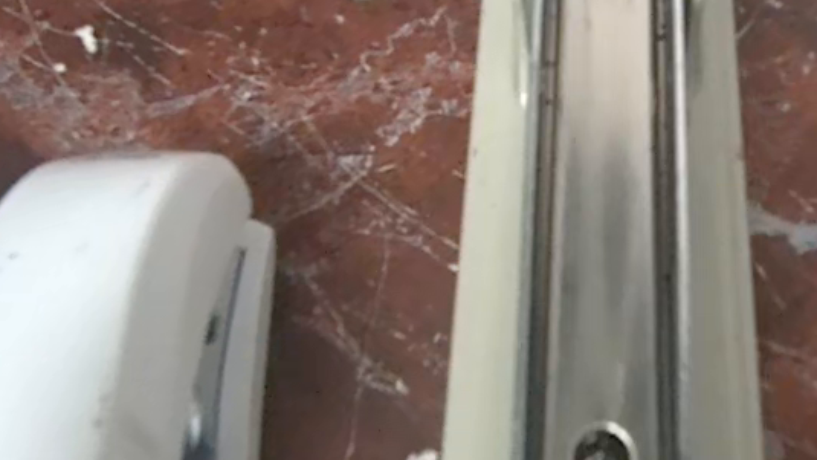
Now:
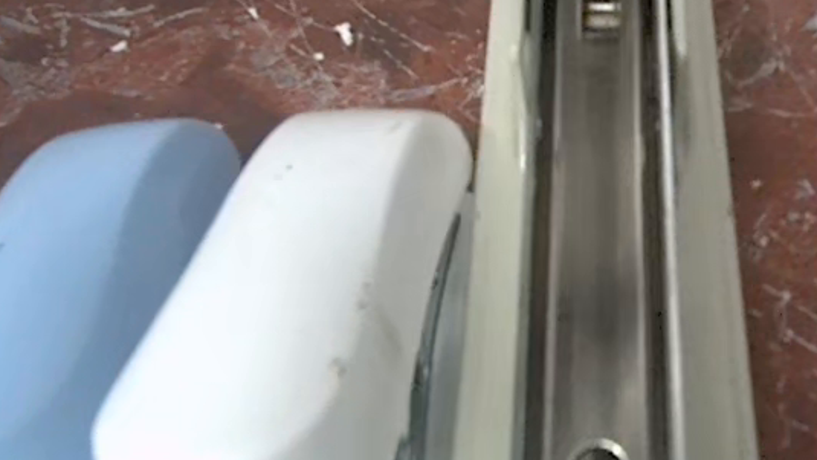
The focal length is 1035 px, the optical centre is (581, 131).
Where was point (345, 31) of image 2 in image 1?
[88, 36]
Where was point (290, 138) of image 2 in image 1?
[19, 208]
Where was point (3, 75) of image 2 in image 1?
out of view
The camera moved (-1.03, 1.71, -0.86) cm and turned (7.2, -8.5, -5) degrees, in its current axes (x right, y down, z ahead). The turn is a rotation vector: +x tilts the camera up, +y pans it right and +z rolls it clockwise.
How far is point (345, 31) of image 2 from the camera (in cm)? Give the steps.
Same point in image 1: (88, 36)
Lens distortion: small
With the camera's turn undone = (88, 36) rotated by (-7.2, 8.5, 5) degrees = (271, 135)
Disparity in y = 135 - 31 = 104 px
Pixels from centre = 135 - 131 = 4 px
Depth = (focal length * move down - pixels from centre * move ahead) / disparity = (1035 * 1.71 - 4 * (-0.86)) / 104 = (1769.85 - (-3.44)) / 104 = 1773.29 / 104 = 17.1 cm
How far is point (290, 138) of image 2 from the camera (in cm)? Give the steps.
Same point in image 1: (19, 208)
Lens distortion: small
With the camera's turn undone = (19, 208) rotated by (-7.2, 8.5, 5) degrees = (188, 291)
Disparity in y = 291 - 138 = 153 px
Pixels from centre = 291 - 131 = 160 px
Depth = (focal length * move down - pixels from centre * move ahead) / disparity = (1035 * 1.71 - 160 * (-0.86)) / 153 = (1769.85 - (-137.6)) / 153 = 1907.45 / 153 = 12.5 cm
